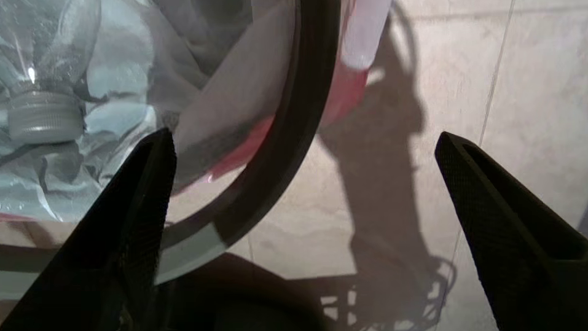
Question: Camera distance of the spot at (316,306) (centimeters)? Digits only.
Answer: 67.3

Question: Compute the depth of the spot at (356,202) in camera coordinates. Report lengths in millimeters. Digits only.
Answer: 549

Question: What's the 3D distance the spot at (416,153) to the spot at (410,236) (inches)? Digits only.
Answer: 5.8

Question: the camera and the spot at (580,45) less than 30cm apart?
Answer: no

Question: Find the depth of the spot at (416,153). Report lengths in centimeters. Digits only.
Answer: 50.8

